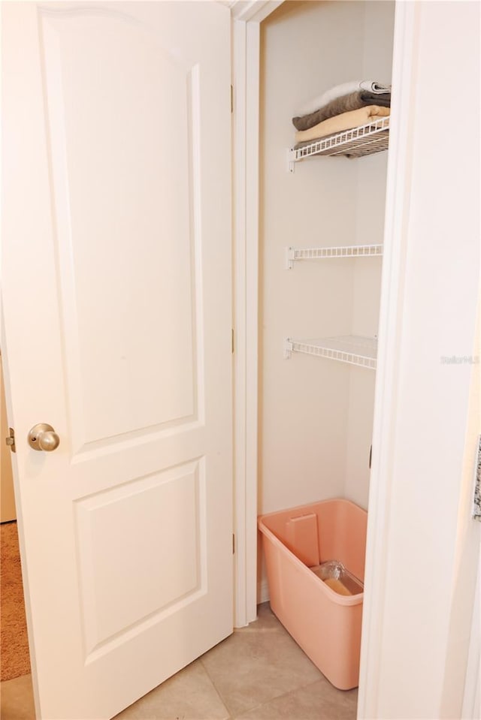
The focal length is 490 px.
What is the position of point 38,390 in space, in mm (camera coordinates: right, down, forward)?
(-496, 74, 1199)

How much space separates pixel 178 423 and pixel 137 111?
0.89 meters

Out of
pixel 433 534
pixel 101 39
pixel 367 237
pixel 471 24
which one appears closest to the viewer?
pixel 471 24

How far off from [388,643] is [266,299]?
1131mm

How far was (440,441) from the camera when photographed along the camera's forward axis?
3.03 feet

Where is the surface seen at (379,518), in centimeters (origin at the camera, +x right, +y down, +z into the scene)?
(31, 35, 107)

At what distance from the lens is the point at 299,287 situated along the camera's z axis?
1845 mm

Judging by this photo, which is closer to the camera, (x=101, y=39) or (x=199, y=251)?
(x=101, y=39)

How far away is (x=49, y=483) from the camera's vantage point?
1246mm

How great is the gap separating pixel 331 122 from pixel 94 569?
1521 millimetres

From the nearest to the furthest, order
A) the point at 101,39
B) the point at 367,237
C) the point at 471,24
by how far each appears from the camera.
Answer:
the point at 471,24, the point at 101,39, the point at 367,237

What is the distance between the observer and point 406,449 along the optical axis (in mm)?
1007

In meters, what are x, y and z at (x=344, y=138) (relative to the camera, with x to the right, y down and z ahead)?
(0.33, -0.70, 1.55)

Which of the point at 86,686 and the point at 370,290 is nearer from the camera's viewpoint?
the point at 86,686

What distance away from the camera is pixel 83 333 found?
1.27 metres

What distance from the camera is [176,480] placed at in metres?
1.54

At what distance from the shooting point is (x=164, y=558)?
60.6 inches

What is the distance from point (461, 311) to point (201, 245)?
843mm

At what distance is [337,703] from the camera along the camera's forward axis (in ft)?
5.05

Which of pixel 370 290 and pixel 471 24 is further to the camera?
pixel 370 290

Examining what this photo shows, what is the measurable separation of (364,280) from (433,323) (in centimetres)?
102

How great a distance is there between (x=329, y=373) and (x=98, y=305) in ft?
3.37

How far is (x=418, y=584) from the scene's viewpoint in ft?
3.29
